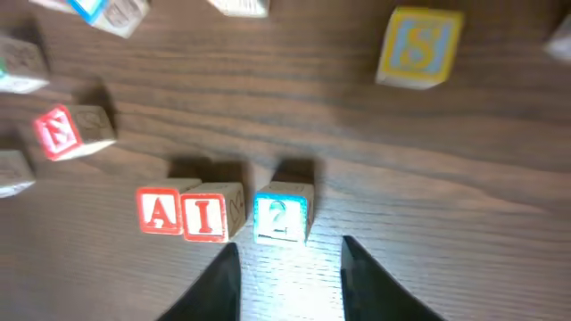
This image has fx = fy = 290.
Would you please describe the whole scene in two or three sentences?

Several small cubes with coloured faces, some showing letters or a number, are scattered on a dark brown wood-grain surface. Two dark gripper fingers reach in from the bottom edge. The picture is rather blurry, and most of the right side of the surface is empty.

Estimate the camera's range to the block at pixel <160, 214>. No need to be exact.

The depth is 18cm.

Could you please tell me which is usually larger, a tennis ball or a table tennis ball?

A tennis ball

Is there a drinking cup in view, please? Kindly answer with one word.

No

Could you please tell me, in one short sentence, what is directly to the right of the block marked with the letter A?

A red-bordered block marked with the letter I is directly to the right of it.

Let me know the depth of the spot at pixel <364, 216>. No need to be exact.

18cm from the camera.

